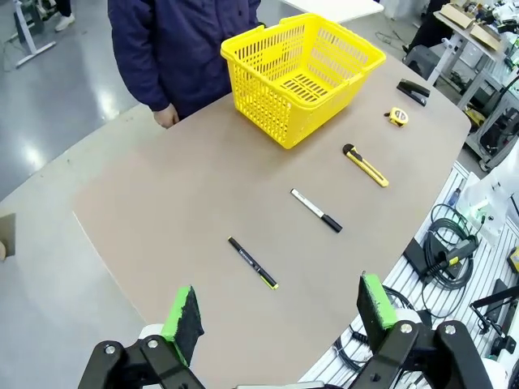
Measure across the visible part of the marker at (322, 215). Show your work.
Real span ≈ 13.7 cm
Edge pixels: (292, 189), (340, 230)
Span in pixels = √((340 - 292)² + (230 - 189)²) = 63 px
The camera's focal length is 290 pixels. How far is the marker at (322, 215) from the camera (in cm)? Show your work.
Depth = focal length × real span / span in pixels = 290 × 13.7 / 63 = 63.1 cm
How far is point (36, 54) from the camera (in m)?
2.123
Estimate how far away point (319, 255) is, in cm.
57.6
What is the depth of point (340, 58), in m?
0.728
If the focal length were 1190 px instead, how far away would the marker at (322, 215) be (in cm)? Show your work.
Depth = focal length × real span / span in pixels = 1190 × 13.7 / 63 = 258.8 cm
